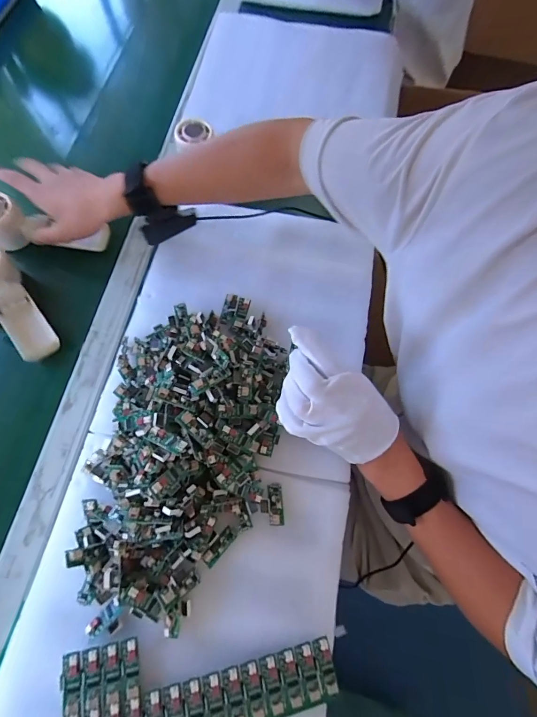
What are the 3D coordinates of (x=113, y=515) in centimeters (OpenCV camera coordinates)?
(-13.8, 14.0, 31.4)

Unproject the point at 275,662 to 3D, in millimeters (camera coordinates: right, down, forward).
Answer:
(6, 258, 299)

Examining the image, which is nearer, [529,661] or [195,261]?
[529,661]

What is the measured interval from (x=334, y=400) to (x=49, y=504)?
12.72 inches

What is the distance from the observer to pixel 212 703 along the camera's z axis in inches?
11.26

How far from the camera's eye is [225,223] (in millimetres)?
451

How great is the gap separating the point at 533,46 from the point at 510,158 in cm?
132.6

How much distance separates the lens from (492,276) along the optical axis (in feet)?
0.768

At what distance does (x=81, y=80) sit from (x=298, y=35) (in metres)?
1.195

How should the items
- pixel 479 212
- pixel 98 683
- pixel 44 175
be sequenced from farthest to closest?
1. pixel 44 175
2. pixel 98 683
3. pixel 479 212

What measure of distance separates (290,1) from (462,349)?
1.081 meters

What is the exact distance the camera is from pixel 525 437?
0.225 meters

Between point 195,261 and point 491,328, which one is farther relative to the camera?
point 195,261

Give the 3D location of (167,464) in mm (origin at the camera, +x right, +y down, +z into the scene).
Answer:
(-90, 94, 311)

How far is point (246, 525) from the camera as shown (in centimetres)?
33.9

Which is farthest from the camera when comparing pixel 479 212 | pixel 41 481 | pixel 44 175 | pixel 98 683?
pixel 44 175

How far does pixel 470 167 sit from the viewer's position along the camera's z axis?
0.219 m

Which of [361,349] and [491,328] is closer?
[491,328]

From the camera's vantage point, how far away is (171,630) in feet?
0.994

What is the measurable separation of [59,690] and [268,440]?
267 millimetres

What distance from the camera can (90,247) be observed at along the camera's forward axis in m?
0.470

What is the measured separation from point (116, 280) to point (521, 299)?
0.452 metres

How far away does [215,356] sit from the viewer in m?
0.338
